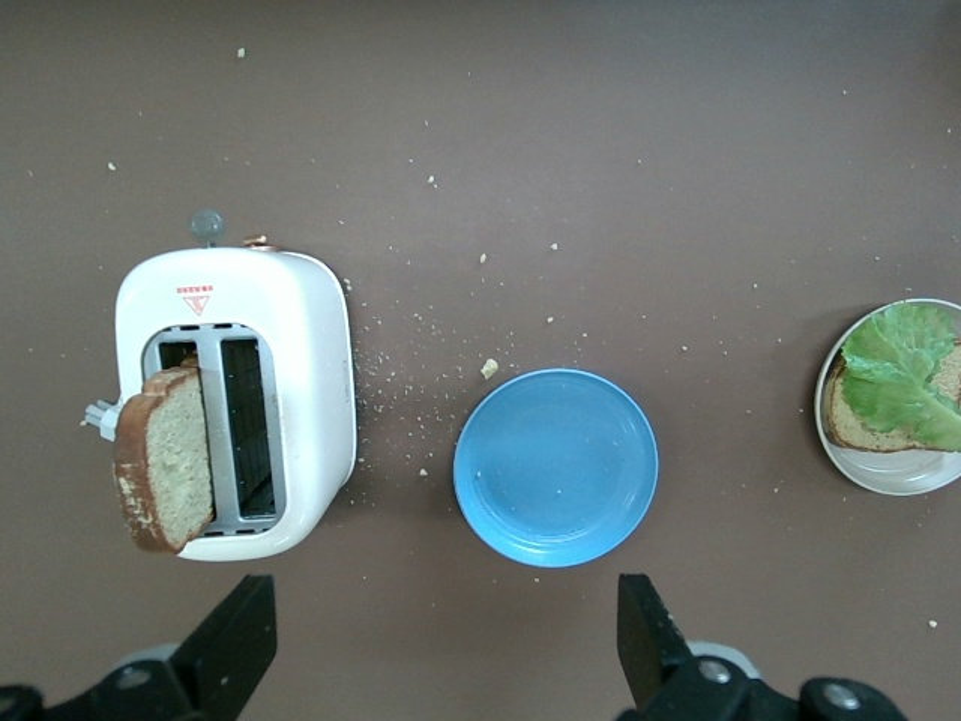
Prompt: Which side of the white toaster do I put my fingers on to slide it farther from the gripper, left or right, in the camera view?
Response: Right.

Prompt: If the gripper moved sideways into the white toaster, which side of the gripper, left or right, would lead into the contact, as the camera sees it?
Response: Left.

